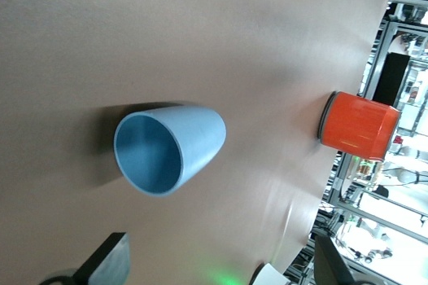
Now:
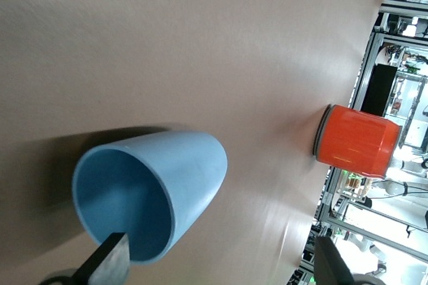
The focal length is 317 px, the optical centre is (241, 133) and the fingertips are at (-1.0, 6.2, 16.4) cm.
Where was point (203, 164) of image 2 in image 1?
[206, 130]
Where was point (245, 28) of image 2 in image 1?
[245, 25]
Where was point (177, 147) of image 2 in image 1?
[187, 117]
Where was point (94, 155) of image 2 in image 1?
[130, 119]
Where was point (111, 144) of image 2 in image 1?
[142, 112]
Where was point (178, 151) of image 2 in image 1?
[188, 120]
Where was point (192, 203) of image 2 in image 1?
[195, 156]
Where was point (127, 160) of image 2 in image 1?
[152, 126]
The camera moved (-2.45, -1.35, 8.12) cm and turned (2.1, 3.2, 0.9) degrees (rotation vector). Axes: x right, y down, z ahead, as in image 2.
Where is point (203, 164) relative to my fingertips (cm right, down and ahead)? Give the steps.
Same point in image 1: (206, 130)
Lens distortion: small
With the camera's turn undone = (206, 130) rotated by (-2.1, -3.2, -0.9) degrees = (188, 142)
Shift in y = 142 - 164 = -22 px
Pixels from centre = 142 - 133 = 9 px
Depth = (focal length * move down - pixels from centre * move ahead) / shift = (317 * (-1.35) - 9 * 8.12) / (-22) = (-427.95 - 73.08) / (-22) = -501.03 / (-22) = 22.8 cm
Right of the camera = (x - centre x) * depth / focal length = (203 - 241) * 22.8 / 317 = -2.7 cm
Down from the camera = (y - centre y) * depth / focal length = (164 - 133) * 22.8 / 317 = 2.2 cm
From the fingertips = (right, down, depth) - fingertips = (-2.7, 2.2, 22.8) - (-1.0, 6.2, 16.4) = (-1.7, -4.0, 6.4) cm
If I closed now, would that point be between the fingertips? no
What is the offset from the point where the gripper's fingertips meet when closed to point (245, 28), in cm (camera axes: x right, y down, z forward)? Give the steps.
Same point in image 1: (245, 25)
Lens distortion: small
With the camera's turn undone = (245, 25) rotated by (-2.1, -3.2, -0.9) degrees = (226, 38)
Shift in x = 226 - 245 = -19 px
Pixels from centre = 226 - 241 = -15 px
Depth = (focal length * move right - pixels from centre * move ahead) / shift = (317 * (-2.45) - (-15) * 8.12) / (-19) = (-776.65 - (-121.8)) / (-19) = -654.85 / (-19) = 34.5 cm
Right of the camera ≈ 0.4 cm
Down from the camera ≈ -11.6 cm
From the fingertips = (right, down, depth) - fingertips = (0.4, -11.6, 34.5) - (-1.0, 6.2, 16.4) = (1.4, -17.8, 18.1) cm
If I closed now, would that point be between the fingertips? no
